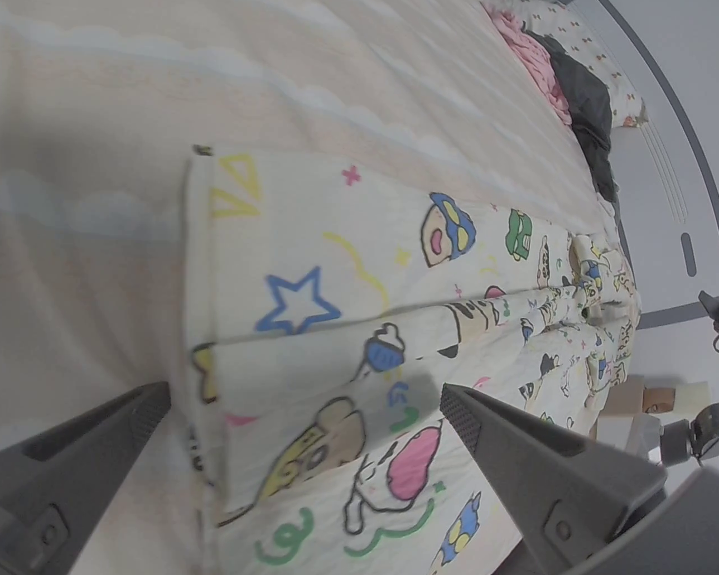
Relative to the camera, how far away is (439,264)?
12.8 centimetres

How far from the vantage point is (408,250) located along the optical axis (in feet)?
0.364

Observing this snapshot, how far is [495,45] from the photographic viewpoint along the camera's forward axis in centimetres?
42.7

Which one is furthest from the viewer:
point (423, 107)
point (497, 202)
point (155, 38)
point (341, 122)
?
point (497, 202)

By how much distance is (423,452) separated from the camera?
10.7 centimetres

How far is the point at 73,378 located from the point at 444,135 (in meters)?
0.243

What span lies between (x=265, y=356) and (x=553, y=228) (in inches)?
12.45

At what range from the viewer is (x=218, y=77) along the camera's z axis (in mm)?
94

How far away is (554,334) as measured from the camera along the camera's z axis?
200 mm

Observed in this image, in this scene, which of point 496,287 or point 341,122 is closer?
point 341,122

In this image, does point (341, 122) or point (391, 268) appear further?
point (341, 122)

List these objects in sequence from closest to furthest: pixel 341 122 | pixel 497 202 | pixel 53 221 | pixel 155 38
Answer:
1. pixel 53 221
2. pixel 155 38
3. pixel 341 122
4. pixel 497 202

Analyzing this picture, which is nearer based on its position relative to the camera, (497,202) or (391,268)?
(391,268)

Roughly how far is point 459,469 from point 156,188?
0.526 ft

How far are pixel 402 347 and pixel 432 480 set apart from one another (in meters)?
0.057

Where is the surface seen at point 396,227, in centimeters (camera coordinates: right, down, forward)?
(1.4, -2.2, 10.7)

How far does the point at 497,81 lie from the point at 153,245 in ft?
1.536

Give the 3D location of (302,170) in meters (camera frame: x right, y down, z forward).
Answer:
(-0.019, -0.040, 0.091)

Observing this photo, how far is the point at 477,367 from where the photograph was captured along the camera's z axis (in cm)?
12.8

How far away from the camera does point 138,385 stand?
68 millimetres

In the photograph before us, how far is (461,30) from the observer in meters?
0.321

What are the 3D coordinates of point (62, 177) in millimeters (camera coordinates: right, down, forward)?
(-91, -32, 56)

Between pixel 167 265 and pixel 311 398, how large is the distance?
0.060 metres
